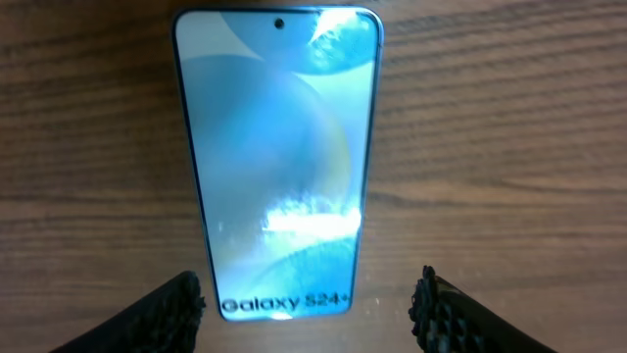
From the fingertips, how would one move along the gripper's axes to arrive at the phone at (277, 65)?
It needs 1.3cm left, 5.8cm up and 5.2cm forward.
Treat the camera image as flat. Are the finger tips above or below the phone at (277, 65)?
The finger tips appear below the phone at (277, 65) in the camera image.
